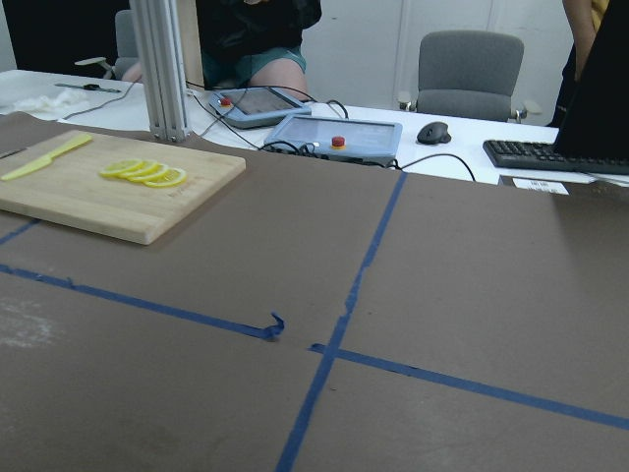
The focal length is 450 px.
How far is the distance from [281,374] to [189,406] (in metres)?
0.07

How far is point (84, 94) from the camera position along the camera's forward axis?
4.518 ft

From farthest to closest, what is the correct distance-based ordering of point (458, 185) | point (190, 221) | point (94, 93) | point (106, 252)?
point (94, 93) > point (458, 185) > point (190, 221) > point (106, 252)

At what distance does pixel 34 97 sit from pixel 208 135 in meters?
0.67

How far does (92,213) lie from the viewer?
53.4cm

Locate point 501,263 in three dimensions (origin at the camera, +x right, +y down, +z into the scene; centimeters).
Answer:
(20.3, 3.1, 49.7)

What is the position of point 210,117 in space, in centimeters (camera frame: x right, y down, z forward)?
(-28.9, -32.2, 125.2)

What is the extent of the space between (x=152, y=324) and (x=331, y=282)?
0.568ft

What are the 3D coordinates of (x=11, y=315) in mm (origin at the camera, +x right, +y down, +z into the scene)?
(-273, 72, 407)

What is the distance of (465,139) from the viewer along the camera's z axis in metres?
1.15

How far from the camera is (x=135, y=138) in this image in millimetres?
781

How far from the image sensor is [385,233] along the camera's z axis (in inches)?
21.43

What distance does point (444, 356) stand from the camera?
378 millimetres

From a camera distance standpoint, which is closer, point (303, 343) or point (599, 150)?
point (303, 343)

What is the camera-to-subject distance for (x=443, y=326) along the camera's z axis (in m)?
0.41

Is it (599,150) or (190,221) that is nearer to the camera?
(190,221)

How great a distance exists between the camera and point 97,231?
1.720 ft

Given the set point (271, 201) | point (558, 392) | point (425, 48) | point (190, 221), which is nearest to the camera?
point (558, 392)

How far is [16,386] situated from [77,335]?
0.06 m

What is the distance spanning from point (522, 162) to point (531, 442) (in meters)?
0.80

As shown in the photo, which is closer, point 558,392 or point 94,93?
point 558,392

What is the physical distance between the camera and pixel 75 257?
0.49 meters

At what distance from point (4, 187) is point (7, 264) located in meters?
0.17
